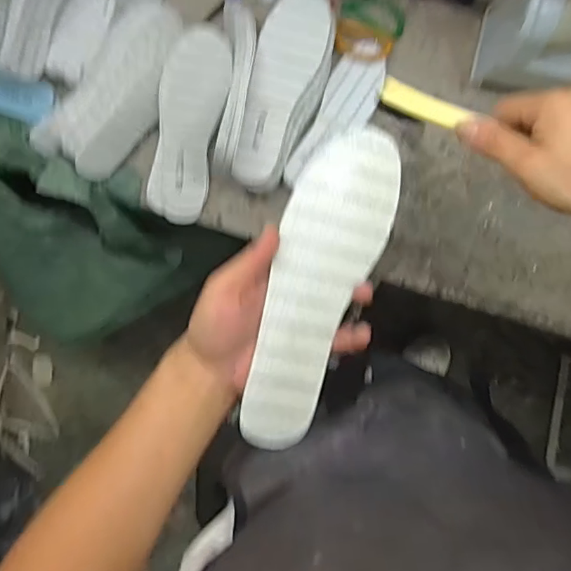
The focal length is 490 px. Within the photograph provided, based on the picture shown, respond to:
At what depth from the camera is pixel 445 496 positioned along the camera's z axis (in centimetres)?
31.8

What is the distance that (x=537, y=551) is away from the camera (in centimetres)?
27.2

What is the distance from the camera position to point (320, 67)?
62.0 centimetres

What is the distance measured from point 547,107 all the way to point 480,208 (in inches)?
15.72

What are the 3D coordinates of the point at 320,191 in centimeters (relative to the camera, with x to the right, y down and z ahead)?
(2.8, -7.4, 35.9)

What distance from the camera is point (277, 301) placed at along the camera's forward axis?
37.5cm

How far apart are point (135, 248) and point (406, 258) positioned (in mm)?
444

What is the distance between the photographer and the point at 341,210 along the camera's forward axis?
1.196 ft

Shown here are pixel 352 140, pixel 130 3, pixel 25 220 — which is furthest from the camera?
pixel 25 220

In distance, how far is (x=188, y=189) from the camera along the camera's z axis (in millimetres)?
701

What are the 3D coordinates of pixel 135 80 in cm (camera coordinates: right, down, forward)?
(-19.9, -28.2, 64.3)

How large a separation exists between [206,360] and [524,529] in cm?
22.1

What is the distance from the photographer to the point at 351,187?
36.5cm

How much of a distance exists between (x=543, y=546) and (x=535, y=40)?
1.548 ft

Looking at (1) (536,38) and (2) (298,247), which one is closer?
(2) (298,247)

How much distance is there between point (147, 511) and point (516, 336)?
1.158m

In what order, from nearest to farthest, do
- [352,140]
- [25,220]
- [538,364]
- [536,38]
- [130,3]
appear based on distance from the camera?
[352,140] < [536,38] < [130,3] < [25,220] < [538,364]

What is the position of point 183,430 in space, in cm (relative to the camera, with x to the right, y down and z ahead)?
(-7.1, 9.9, 38.7)

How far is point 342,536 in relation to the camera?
0.281 m

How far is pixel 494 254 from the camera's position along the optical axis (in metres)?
0.680

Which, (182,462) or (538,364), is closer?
(182,462)

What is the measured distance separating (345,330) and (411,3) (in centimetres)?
53.8

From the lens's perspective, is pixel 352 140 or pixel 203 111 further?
pixel 203 111
